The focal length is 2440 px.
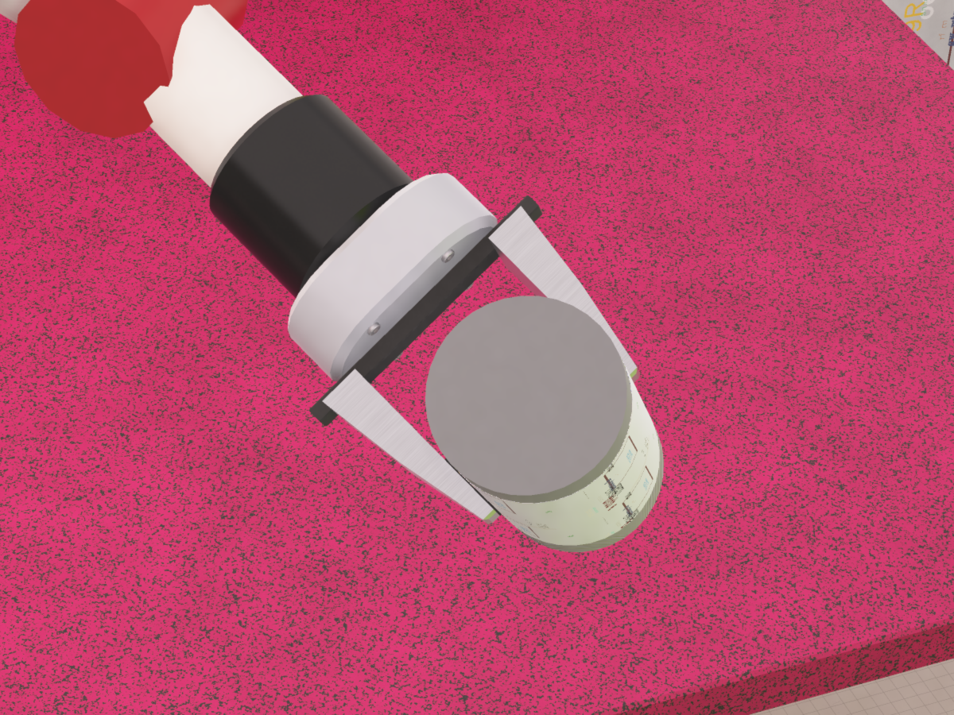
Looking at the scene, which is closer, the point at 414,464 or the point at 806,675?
the point at 414,464

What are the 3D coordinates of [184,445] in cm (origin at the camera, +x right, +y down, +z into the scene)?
(-15.4, 4.6, 127.7)

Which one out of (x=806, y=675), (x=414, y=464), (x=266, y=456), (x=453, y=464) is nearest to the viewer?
(x=453, y=464)

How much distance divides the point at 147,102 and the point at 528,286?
14.4 cm

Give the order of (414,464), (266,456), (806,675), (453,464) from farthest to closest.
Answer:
(266,456) > (806,675) > (414,464) > (453,464)

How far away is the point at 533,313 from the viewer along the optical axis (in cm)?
71.3

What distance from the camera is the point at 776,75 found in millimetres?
1592

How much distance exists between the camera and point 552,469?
27.65 inches

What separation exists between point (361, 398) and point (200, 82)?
0.402 ft

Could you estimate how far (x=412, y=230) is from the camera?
2.601 ft

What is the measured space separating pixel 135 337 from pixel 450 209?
581 mm

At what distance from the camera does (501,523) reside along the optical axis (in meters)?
1.236

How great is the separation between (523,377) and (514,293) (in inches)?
26.95

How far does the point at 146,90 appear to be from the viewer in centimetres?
82.7

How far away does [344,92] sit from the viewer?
155.8 cm

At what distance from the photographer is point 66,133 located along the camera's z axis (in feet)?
4.955

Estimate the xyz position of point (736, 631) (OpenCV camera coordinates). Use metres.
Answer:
(0.126, 0.133, 1.180)

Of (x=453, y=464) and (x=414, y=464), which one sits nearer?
(x=453, y=464)

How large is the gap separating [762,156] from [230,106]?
0.747 meters

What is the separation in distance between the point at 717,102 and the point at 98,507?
53.3cm

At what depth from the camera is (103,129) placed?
844mm

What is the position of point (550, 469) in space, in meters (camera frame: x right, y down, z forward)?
(0.021, 0.032, 0.702)

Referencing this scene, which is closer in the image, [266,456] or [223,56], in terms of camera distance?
[223,56]
